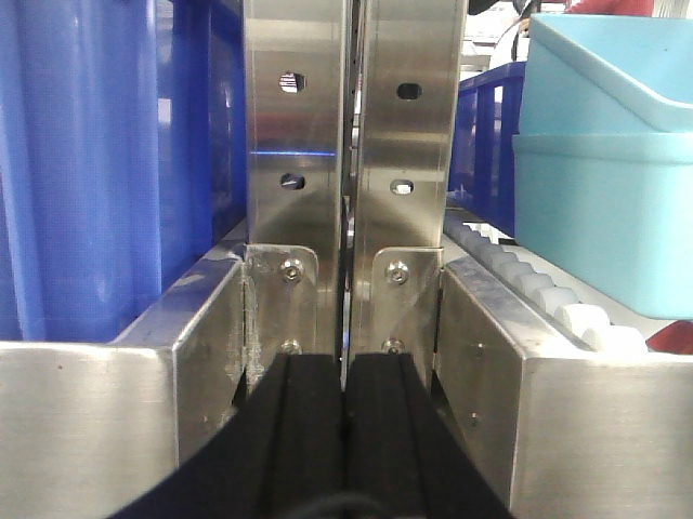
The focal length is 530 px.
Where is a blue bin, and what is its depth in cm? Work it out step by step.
Pixel: (482, 164)
Endpoints: (480, 217), (490, 70)
Span in pixels = √((490 - 480)² + (217 - 70)²) = 147 px
Physical span ≈ 15.6 cm
Depth = focal length · physical span / span in pixels = 530 · 15.6 / 147 = 56.2 cm
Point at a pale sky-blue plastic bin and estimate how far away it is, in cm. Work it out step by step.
Pixel: (604, 208)
Endpoints: (603, 134), (603, 291)
Span in pixels = 291 - 134 = 157 px
Physical span ≈ 9.6 cm
Depth = focal length · physical span / span in pixels = 530 · 9.6 / 157 = 32.4 cm
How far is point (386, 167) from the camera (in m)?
0.266
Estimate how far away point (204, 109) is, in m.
0.331
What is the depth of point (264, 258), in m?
0.277
